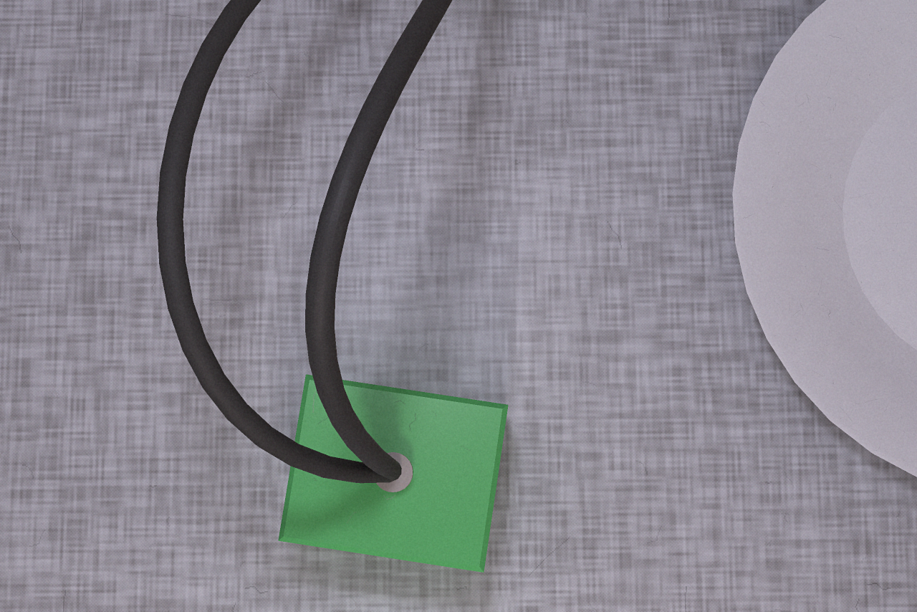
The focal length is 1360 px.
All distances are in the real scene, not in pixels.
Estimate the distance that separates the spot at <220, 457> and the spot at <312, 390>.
7.7cm.
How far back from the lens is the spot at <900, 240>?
57.3cm.
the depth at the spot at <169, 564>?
56.3cm.
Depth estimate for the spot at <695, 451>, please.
56.6cm.
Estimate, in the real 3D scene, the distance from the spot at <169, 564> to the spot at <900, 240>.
33.5cm.
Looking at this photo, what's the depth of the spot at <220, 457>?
56.8cm.
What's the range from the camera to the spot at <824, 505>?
56.3cm.
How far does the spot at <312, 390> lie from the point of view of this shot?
51.4cm.
